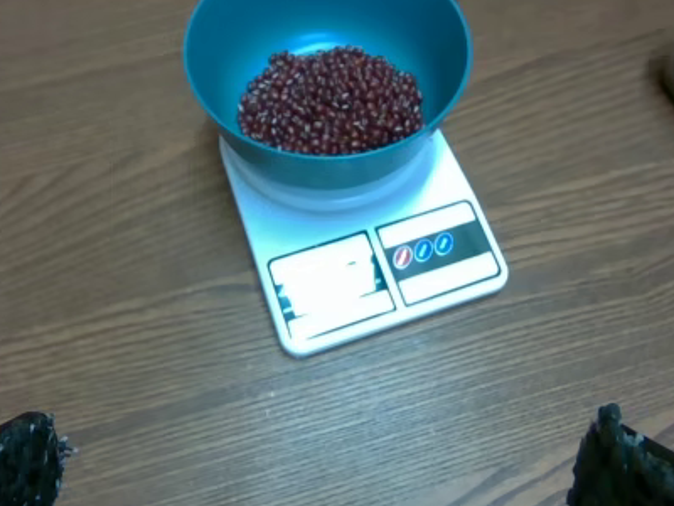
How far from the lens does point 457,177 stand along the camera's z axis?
375 mm

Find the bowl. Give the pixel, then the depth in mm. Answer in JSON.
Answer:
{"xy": [326, 63], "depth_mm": 384}

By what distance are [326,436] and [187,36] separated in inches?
9.75

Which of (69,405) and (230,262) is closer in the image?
(69,405)

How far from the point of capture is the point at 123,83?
43.6 centimetres

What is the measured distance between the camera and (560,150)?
415 mm

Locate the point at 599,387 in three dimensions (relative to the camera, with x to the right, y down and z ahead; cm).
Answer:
(16.2, 8.3, 33.9)

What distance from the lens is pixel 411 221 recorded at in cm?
36.1

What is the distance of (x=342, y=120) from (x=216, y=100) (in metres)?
0.081

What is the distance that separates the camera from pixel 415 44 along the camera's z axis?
37.4 cm

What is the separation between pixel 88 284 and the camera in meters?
0.361

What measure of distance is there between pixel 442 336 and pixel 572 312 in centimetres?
8.8

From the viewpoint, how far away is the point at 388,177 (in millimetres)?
342

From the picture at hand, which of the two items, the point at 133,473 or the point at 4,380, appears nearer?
the point at 133,473

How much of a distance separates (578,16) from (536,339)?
30.2cm

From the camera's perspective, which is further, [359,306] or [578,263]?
[578,263]

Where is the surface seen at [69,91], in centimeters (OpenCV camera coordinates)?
(-21.3, -12.8, 43.1)

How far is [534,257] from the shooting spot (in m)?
0.376
